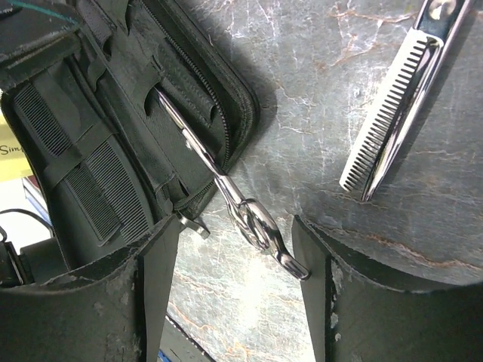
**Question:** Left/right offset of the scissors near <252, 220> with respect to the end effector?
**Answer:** 0.8cm to the right.

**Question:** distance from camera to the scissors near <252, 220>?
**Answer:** 14.1cm.

